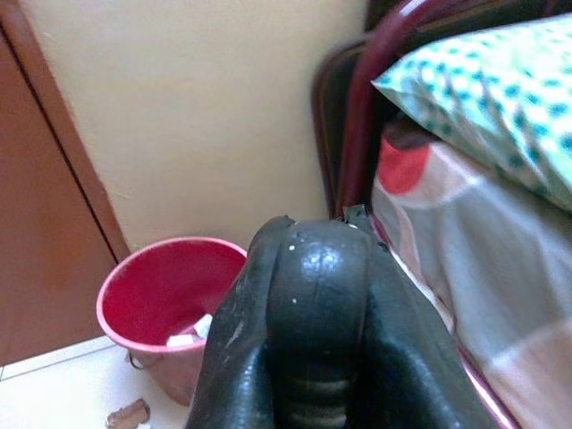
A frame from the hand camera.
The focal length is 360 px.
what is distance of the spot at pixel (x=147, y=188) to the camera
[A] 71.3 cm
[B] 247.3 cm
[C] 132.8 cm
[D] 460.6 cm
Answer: A
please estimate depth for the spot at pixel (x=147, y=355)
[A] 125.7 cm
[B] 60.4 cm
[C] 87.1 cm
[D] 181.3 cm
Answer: B
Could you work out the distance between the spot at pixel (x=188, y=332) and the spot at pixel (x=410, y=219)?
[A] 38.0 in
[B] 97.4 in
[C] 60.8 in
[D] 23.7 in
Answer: D
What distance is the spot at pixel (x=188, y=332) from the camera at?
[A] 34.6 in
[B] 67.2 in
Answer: A
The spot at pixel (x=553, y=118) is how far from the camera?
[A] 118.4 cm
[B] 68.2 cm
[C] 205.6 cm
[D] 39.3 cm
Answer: D
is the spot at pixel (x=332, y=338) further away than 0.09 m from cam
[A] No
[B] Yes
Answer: A
